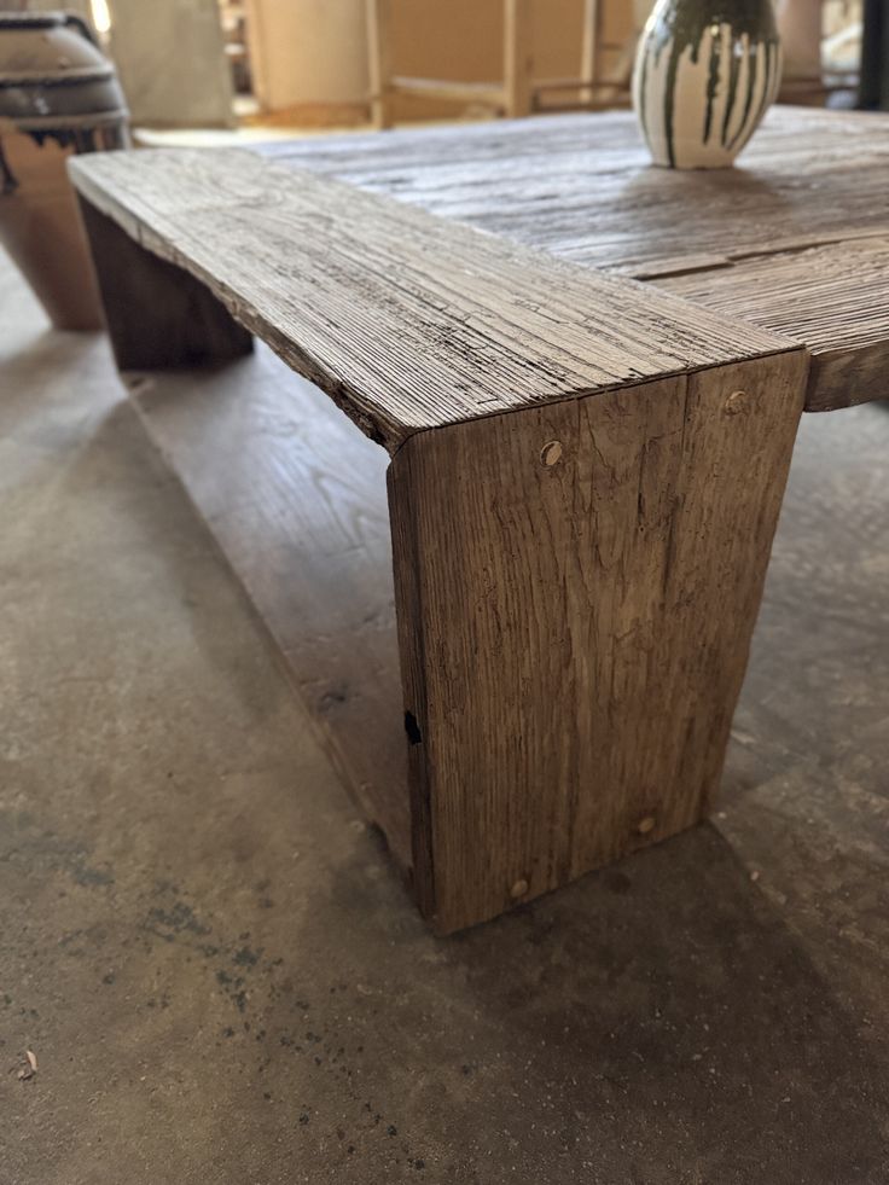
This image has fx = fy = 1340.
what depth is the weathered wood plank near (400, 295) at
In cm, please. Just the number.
102.0

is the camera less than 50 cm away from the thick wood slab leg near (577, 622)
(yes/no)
No

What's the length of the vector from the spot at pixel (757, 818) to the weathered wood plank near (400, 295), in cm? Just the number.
55.1

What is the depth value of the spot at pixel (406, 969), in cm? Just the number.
104.4

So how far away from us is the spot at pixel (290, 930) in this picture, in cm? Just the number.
107.9

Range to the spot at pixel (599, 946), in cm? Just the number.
106.1

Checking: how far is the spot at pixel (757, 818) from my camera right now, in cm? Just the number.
118.0

